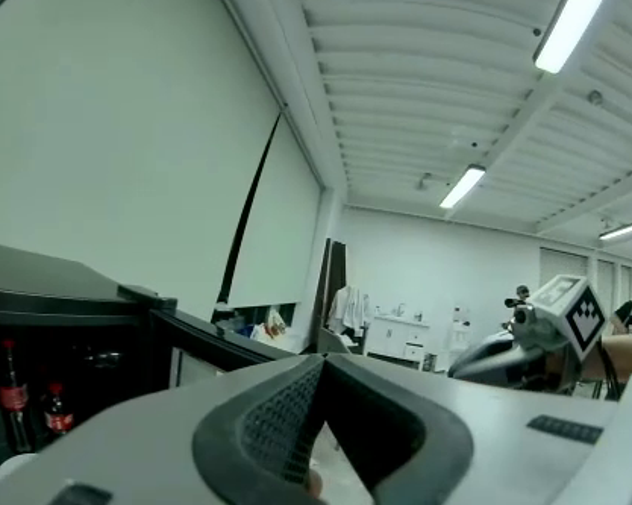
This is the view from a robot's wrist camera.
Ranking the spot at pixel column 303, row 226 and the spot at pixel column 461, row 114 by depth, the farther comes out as the spot at pixel column 303, row 226.
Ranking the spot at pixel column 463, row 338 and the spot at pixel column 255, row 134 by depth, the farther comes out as the spot at pixel column 463, row 338.
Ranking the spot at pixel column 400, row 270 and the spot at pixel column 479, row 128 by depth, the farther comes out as the spot at pixel column 400, row 270.
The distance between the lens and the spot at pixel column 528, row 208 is two hundred ninety-nine centimetres.
